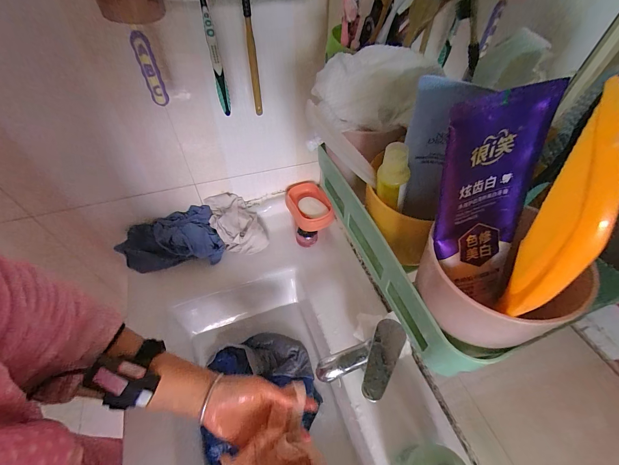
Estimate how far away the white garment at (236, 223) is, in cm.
63.8
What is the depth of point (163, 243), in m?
0.596
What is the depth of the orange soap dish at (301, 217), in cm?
66.0
